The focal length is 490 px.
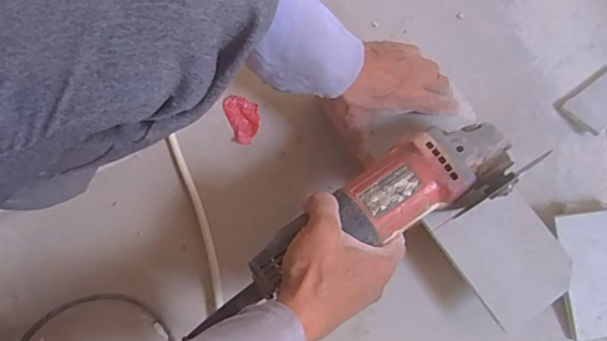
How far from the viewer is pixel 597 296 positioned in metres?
0.50

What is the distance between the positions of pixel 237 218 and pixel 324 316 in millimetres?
210

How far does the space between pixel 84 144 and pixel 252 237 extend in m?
0.25

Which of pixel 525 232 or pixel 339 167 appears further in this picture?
pixel 339 167

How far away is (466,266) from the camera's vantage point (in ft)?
1.57

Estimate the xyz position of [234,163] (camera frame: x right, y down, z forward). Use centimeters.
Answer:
(-7.7, -0.7, 54.8)

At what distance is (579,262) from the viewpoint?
500 millimetres

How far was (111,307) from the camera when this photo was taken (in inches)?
19.56

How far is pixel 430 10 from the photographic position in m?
0.62

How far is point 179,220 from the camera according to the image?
1.745 ft

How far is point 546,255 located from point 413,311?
13.7cm

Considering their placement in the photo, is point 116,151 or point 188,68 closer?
point 188,68

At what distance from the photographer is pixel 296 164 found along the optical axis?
0.55 metres

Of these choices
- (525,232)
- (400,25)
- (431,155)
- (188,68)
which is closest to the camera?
(188,68)

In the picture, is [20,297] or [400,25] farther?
[400,25]

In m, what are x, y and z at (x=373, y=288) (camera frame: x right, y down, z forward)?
(0.054, 0.091, 0.383)

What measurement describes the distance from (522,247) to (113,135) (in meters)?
0.38

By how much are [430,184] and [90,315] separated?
1.168 ft

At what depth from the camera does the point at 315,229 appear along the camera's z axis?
0.37 m

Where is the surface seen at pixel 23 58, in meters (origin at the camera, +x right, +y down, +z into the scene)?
(-0.125, -0.050, 0.218)

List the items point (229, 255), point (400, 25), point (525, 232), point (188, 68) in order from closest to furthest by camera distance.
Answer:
point (188, 68)
point (525, 232)
point (229, 255)
point (400, 25)

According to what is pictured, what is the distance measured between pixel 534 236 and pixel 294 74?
0.27 metres

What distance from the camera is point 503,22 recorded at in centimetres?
62.1
